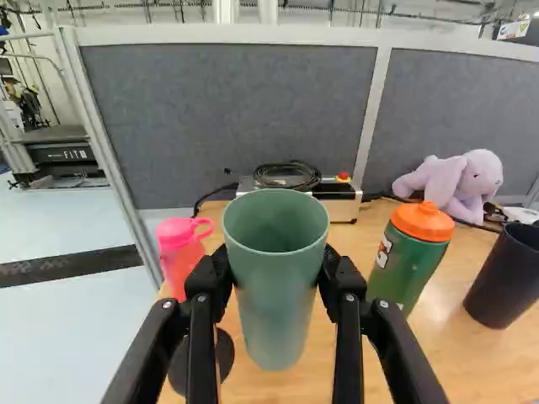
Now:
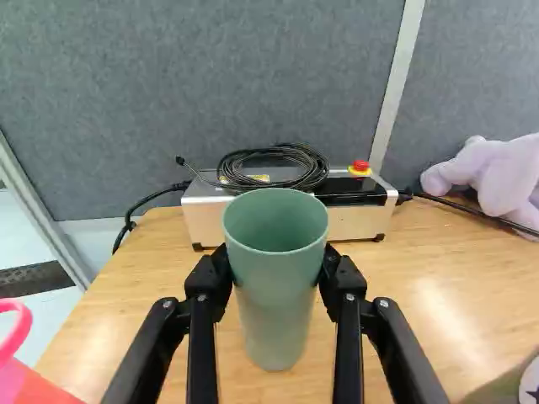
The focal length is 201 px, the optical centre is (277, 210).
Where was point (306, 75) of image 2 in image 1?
[309, 118]
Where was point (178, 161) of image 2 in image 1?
[225, 171]
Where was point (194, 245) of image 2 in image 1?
hidden
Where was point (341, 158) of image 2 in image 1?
[333, 171]
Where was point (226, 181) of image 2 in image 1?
[260, 183]
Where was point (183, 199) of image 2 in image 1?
[237, 193]
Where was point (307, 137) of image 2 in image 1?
[310, 156]
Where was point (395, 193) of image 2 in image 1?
[361, 192]
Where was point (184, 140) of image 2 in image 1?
[230, 157]
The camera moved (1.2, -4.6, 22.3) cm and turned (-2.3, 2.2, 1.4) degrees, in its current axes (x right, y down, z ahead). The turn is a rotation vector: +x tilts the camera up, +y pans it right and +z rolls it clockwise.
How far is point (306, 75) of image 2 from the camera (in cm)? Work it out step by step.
In image 1: (309, 118)
Lens distortion: small
With the camera's turn undone = (309, 118) rotated by (2.3, -2.2, -1.4) degrees = (299, 108)
Parallax in y = 108 - 75 = 33 px
Pixels from centre = 108 - 210 = -102 px
Depth = (focal length · move down - pixels from centre · move ahead) / parallax = (201 · (-4.6) - (-102) · 22.3) / 33 = (-924.6 - (-2274.6)) / 33 = 1350 / 33 = 40.9 cm
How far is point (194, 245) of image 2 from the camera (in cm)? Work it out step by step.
In image 1: hidden, so can't triangulate
Estimated depth ≈ 33.5 cm
